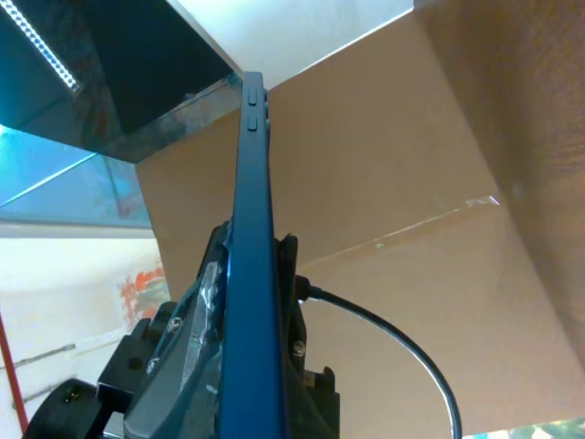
> The surface at (399, 78) is how far from the camera, in inches? Just the number.
32.0
> Is the surface at (322, 359) nearer the camera than the surface at (42, 217), or is it the reverse?
surface at (322, 359)
> Need depth of the surface at (51, 148) from the camera. (in inches) Just the number.
36.8
> Guess how far the surface at (165, 109) is from the lens. (in inches) Just the number.
36.0
